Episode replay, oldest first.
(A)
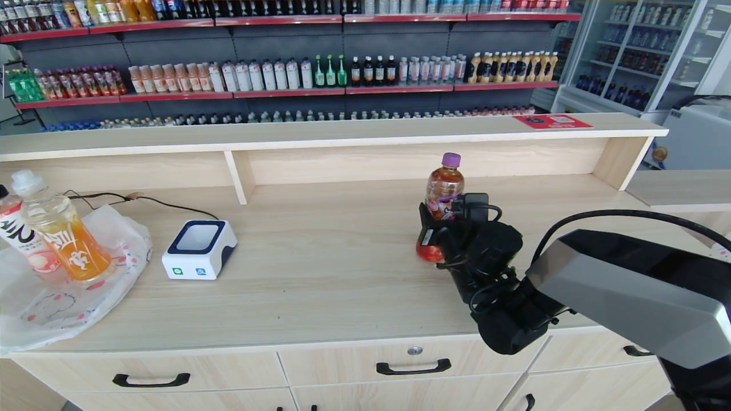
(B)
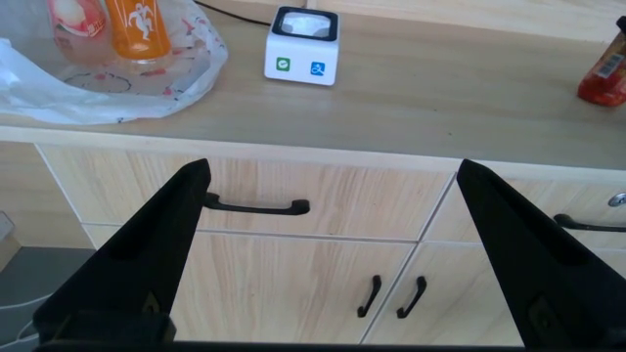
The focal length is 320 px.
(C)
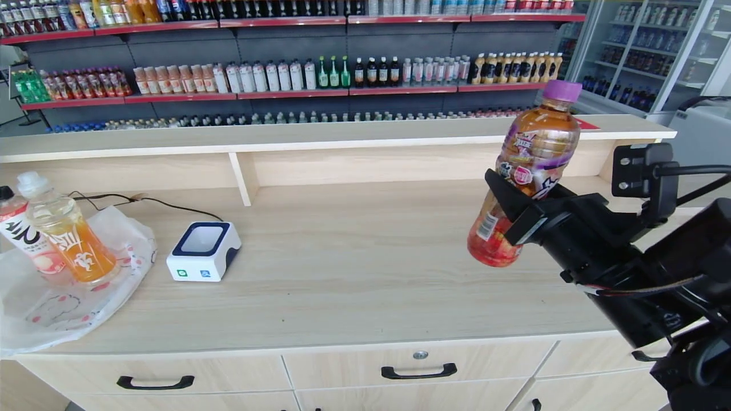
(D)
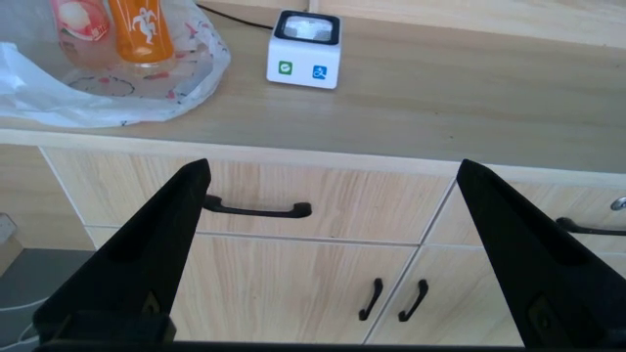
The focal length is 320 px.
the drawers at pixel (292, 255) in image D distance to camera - 46 centimetres
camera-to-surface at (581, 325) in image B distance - 7 centimetres
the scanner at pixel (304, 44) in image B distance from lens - 40 centimetres
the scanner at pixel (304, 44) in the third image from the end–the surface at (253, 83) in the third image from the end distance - 8 centimetres
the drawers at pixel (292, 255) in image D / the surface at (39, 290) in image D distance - 117 centimetres
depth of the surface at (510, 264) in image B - 10 centimetres
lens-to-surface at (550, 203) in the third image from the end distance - 41 centimetres
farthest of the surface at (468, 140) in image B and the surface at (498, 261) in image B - the surface at (468, 140) in image B
